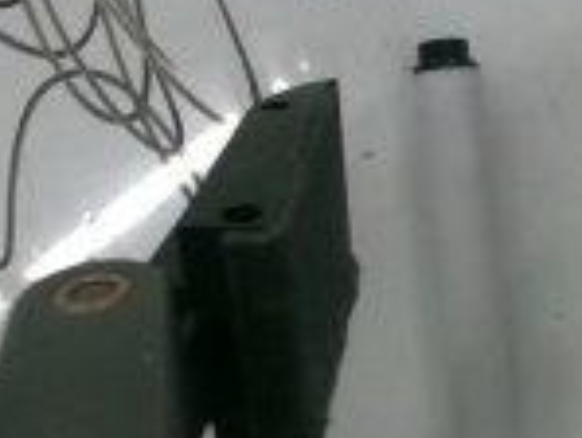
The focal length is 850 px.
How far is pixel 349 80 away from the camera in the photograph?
13.8cm

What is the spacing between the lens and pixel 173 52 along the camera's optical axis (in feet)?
0.46

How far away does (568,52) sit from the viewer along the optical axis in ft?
0.44

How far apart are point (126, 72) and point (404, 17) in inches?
1.73

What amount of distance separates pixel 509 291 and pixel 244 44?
0.06 meters

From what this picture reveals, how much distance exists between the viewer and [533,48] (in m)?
0.13

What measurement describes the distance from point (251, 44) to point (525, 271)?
57 millimetres

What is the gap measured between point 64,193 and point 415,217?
0.05 meters

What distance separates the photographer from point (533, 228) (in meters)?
0.14

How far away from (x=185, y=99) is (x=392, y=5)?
0.04m

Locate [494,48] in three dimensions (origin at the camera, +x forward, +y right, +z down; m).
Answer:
(0.134, 0.033, -0.028)

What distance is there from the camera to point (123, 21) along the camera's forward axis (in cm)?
14.2

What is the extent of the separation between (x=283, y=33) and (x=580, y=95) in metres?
0.05

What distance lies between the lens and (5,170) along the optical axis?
0.473 feet

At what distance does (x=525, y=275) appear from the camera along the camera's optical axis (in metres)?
0.14

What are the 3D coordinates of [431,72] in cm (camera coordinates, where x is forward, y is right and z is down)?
(13.3, 2.2, -2.3)

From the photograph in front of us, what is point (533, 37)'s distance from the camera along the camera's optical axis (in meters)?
0.13

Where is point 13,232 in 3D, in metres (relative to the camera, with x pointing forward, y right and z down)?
(0.144, -0.041, 0.002)
